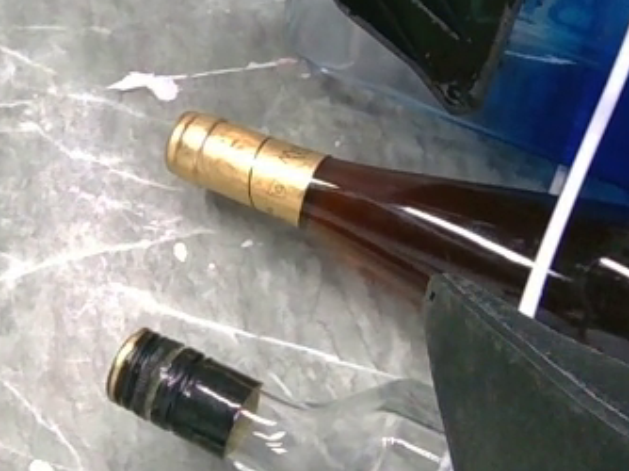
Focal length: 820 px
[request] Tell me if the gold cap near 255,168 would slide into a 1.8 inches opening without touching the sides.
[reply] yes
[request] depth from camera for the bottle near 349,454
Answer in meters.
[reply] Maybe 0.243 meters.
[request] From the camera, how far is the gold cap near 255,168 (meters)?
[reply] The gold cap near 255,168 sits about 0.311 meters away.
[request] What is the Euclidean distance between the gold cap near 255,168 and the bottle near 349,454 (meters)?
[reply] Estimated: 0.114 meters.
